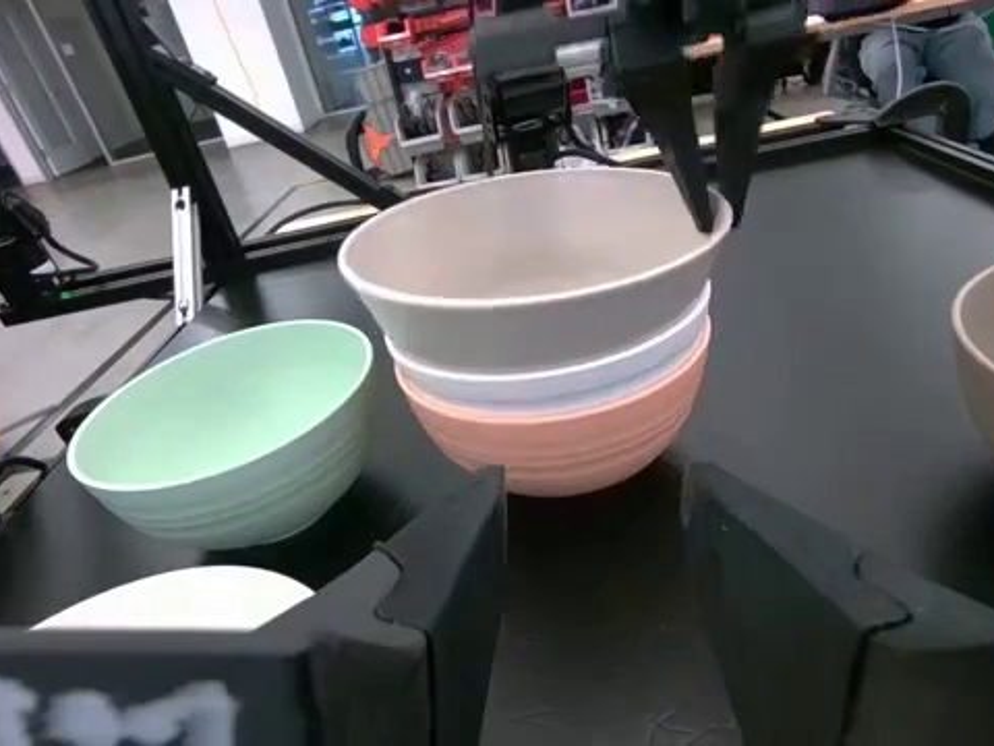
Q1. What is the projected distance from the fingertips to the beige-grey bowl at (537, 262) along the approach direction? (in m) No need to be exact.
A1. The beige-grey bowl at (537, 262): 0.27 meters.

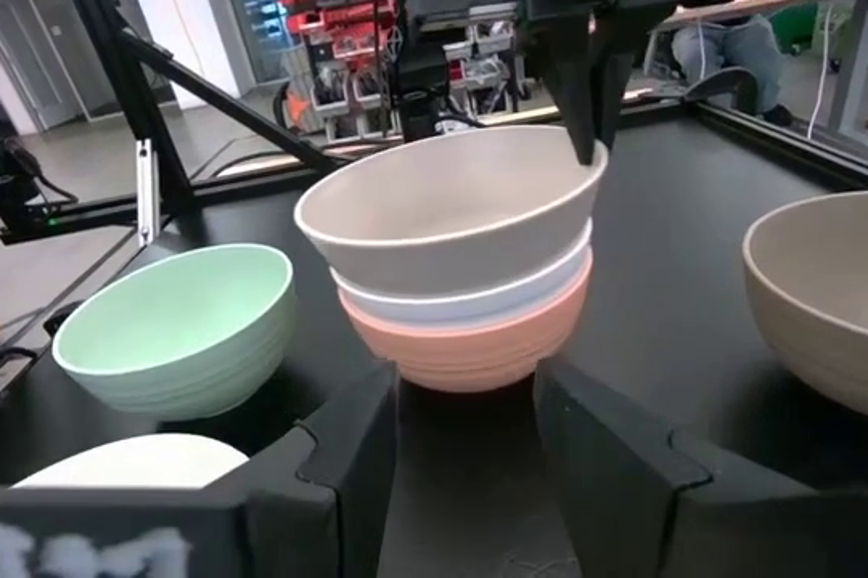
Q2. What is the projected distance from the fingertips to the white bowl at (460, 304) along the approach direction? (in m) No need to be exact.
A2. The white bowl at (460, 304): 0.12 meters.

